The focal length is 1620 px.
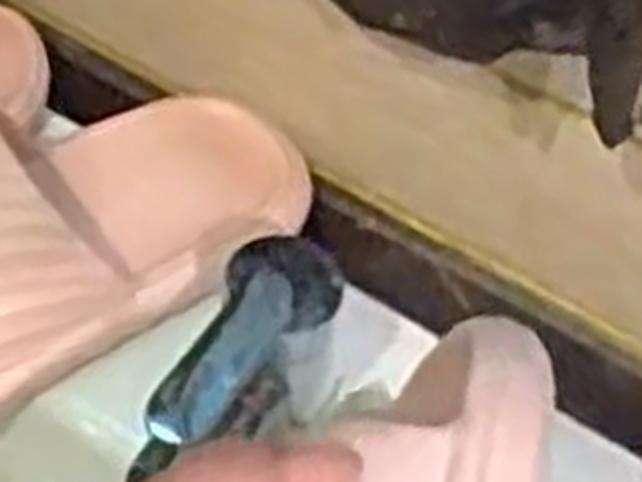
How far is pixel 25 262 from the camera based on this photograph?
25.79 inches

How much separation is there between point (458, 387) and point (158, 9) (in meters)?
0.421

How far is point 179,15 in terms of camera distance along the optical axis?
0.785m

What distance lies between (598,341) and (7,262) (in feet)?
0.939

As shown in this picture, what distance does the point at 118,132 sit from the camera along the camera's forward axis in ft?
2.479

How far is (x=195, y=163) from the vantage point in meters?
0.748

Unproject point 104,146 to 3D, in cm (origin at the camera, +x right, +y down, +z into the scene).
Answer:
(-10.1, -4.4, 75.1)

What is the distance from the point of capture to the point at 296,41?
0.753 metres

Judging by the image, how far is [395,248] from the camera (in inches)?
31.05

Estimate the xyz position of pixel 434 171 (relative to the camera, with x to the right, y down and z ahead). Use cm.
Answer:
(5.3, -3.3, 77.1)

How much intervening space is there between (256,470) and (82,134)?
40.4cm

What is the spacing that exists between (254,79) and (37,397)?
0.191 meters

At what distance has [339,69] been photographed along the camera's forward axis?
0.750m

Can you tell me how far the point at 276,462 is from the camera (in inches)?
15.12

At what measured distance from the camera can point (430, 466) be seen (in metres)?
0.395

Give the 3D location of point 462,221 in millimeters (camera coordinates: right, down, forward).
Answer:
(67, -9, 782)

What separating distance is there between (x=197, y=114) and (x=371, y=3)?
16.0 cm
